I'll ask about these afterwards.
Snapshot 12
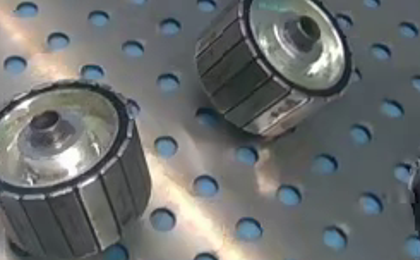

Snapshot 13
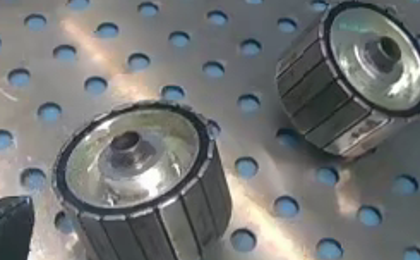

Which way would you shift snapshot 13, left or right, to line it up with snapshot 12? left
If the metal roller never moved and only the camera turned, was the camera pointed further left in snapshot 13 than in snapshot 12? yes
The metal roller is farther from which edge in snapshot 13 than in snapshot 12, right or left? left
